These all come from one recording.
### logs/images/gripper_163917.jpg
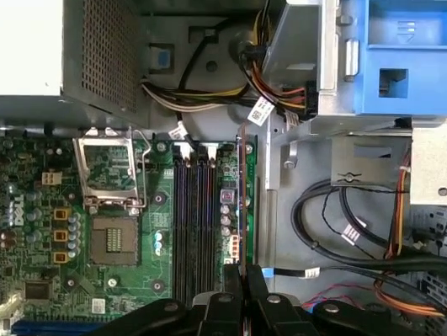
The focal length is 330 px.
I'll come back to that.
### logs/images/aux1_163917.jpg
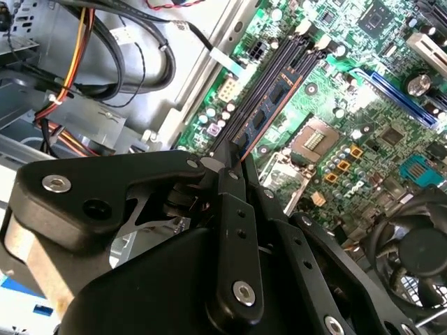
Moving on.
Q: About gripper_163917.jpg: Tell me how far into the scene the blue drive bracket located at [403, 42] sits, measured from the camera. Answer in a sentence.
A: It's roughly 0.130 metres from the lens.
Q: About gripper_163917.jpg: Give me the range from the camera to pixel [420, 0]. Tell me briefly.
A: 0.123 metres.
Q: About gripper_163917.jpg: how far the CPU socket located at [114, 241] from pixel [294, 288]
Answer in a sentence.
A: That's roughly 0.163 metres.
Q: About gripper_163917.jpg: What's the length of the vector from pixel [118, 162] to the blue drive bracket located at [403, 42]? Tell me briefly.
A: About 0.224 metres apart.
